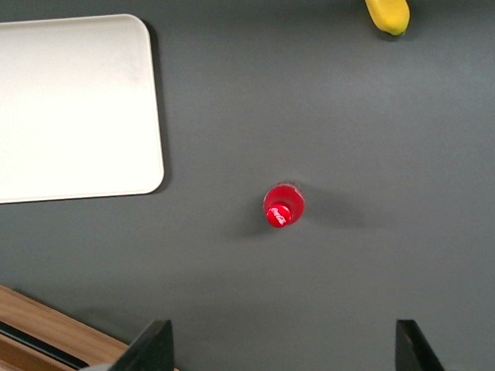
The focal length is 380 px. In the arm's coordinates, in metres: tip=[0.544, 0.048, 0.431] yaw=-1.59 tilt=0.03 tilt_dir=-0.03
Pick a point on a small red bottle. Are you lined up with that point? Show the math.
Small red bottle: at (283, 205)
Going straight down, the gripper lands at: (298, 209)
Offset right in the picture ≈ -0.018 m
Offset up in the picture ≈ 0.009 m
Picture right, in the arm's axes = (cos(yaw), sin(yaw)) = (cos(-1.59), sin(-1.59)) = (-0.019, -1.000)
Picture up, in the arm's axes = (-sin(yaw), cos(yaw)) = (1.000, -0.019)
Move = offset right * picture right + offset up * picture up = -0.018 * (-0.019, -1.000) + 0.009 * (1.000, -0.019) = (0.009, 0.018) m
Goal = tip + move = (0.544, 0.048) + (0.009, 0.018) = (0.553, 0.066) m
Length of the move = sqrt(0.009^2 + 0.018^2) = 0.02012 m
Lined up (within 0.02 m)? 0.02012 >= 0.02, so no
